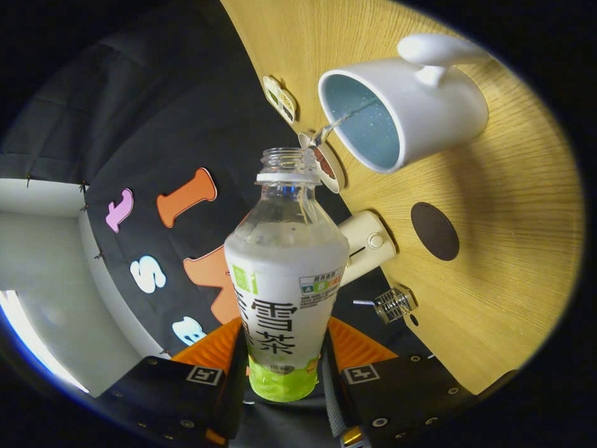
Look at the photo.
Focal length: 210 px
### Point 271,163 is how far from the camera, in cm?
about 9.0 centimeters

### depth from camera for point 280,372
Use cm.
about 9.6 centimeters

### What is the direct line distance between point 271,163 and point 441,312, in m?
about 0.404 meters

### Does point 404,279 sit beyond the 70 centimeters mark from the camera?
no

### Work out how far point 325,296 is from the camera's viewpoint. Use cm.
about 8.5 centimeters

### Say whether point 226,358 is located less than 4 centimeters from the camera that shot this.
no

